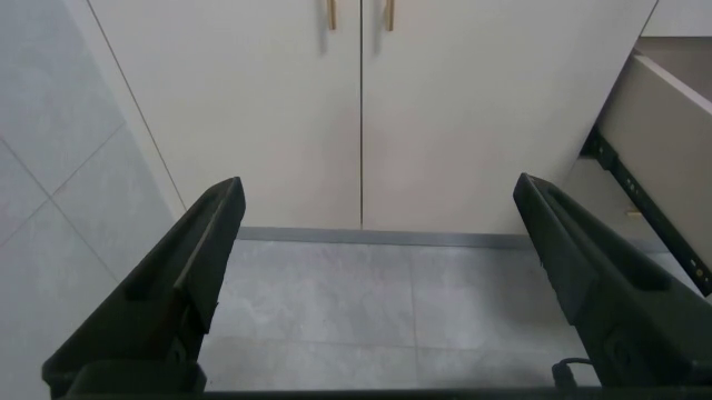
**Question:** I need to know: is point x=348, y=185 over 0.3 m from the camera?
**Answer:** Yes

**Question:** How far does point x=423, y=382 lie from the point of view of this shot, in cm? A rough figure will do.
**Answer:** 69 cm

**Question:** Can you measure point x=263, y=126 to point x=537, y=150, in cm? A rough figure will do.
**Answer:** 48 cm

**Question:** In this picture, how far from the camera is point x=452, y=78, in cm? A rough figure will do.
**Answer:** 55 cm

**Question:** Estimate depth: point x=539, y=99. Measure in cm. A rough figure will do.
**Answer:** 56 cm

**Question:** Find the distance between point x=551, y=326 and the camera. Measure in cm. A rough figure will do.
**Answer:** 75 cm

